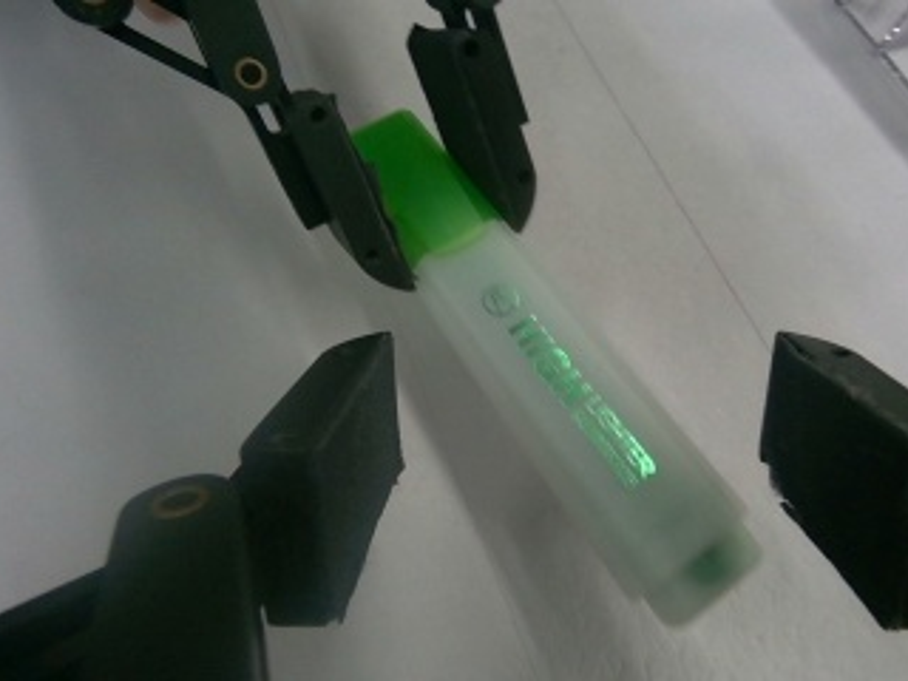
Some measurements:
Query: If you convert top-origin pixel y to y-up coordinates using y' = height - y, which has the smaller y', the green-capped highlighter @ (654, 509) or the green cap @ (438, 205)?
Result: the green-capped highlighter
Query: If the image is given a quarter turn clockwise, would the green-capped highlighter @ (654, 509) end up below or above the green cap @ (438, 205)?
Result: below
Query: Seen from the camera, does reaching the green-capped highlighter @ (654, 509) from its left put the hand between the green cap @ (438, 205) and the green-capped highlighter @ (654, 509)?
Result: yes
